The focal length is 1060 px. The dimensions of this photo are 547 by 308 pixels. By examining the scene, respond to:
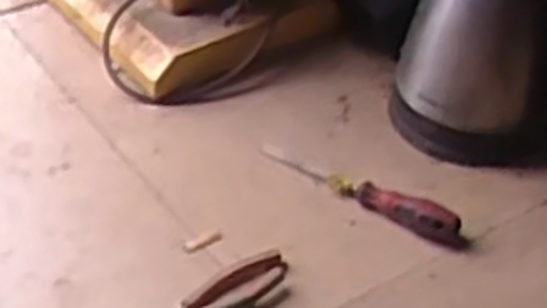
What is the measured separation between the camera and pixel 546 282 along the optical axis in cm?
101.6

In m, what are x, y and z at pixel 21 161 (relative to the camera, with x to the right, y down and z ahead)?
(-0.261, 0.007, 1.090)

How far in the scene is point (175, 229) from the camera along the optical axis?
103.1 centimetres

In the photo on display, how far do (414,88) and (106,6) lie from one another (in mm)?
373

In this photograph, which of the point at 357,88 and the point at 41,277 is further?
the point at 357,88

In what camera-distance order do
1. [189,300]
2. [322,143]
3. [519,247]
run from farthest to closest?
[322,143] > [519,247] > [189,300]

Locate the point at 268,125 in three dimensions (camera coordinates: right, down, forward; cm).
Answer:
(-0.6, -3.1, 117.2)

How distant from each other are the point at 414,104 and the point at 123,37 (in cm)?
33.6

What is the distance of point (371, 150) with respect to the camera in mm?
1159

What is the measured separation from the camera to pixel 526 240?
1.068 metres

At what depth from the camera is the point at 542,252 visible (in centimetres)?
105.4

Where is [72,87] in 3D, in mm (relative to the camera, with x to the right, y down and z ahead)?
(-225, -75, 1184)

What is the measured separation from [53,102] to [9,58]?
102 millimetres

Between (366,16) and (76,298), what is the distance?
0.545 metres

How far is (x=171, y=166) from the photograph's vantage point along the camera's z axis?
1.100 meters

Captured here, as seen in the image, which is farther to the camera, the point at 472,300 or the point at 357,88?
the point at 357,88

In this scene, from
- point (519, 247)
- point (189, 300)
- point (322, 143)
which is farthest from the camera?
point (322, 143)

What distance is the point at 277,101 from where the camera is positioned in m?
1.205

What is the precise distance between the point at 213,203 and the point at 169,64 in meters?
0.191

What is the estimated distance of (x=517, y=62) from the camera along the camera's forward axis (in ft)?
3.539

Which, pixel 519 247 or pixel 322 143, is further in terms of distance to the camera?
pixel 322 143

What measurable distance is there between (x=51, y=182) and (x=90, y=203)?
5.3cm

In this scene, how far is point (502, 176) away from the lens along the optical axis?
114.3 cm
